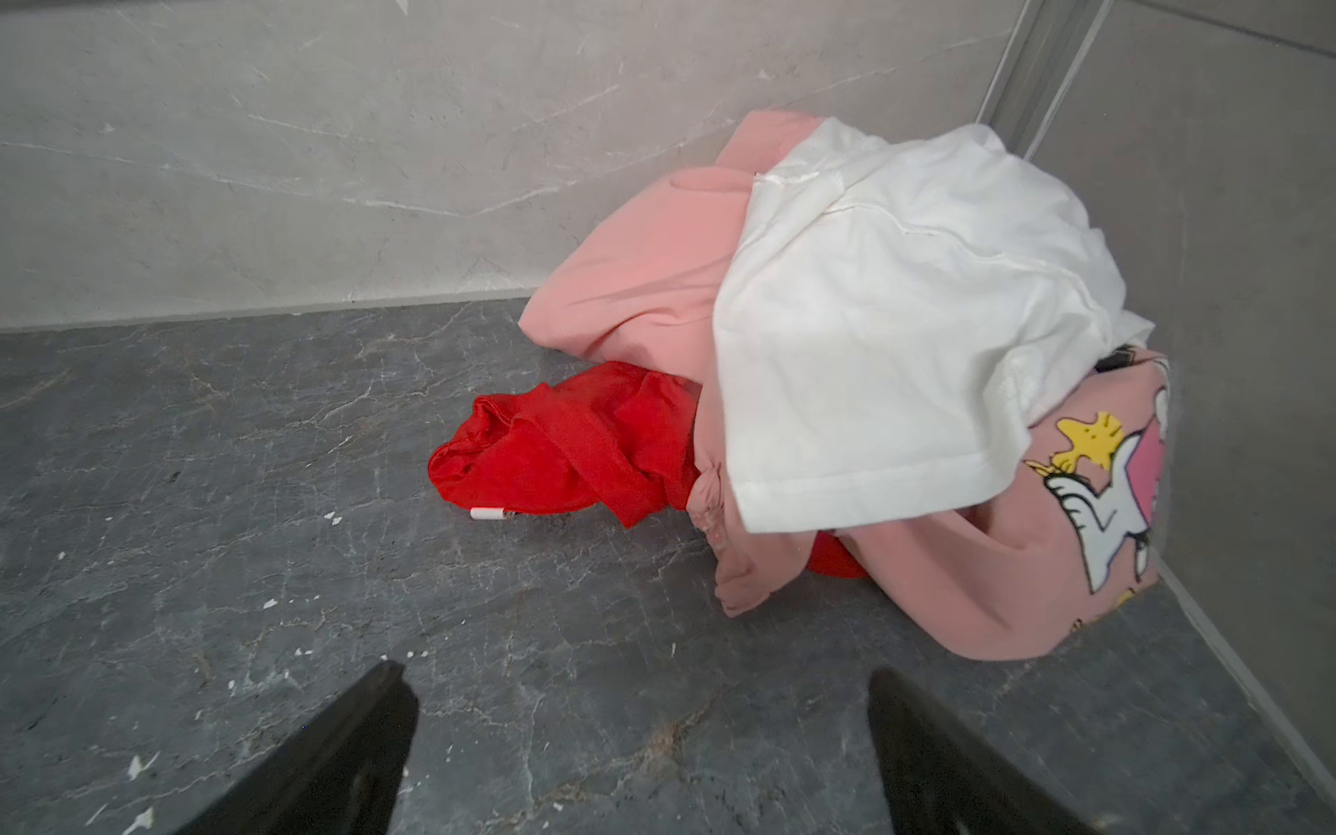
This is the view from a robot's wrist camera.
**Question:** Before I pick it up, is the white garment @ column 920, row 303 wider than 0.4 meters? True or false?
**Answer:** False.

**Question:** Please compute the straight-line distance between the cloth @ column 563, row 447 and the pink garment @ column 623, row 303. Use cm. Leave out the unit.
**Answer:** 9.6

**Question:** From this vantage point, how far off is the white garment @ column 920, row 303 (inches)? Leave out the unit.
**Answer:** 8.7

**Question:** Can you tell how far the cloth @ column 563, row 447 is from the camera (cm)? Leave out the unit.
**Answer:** 26.5

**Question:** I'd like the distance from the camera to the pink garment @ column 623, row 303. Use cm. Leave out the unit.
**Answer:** 29.7

